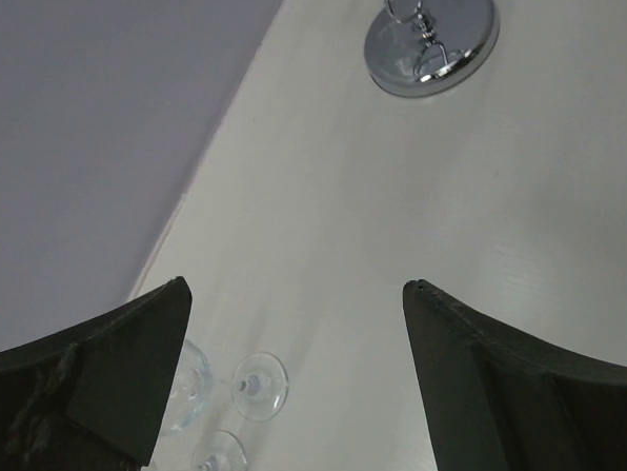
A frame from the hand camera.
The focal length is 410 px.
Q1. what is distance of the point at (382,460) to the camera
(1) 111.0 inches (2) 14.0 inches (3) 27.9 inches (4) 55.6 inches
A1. (2) 14.0 inches

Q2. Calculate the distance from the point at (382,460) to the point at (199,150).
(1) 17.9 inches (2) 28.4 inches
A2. (1) 17.9 inches

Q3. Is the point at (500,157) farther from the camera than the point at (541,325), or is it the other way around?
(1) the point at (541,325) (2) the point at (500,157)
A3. (2) the point at (500,157)

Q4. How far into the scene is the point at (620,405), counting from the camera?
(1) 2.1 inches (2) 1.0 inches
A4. (1) 2.1 inches

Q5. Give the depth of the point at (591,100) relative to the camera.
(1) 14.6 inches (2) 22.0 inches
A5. (1) 14.6 inches

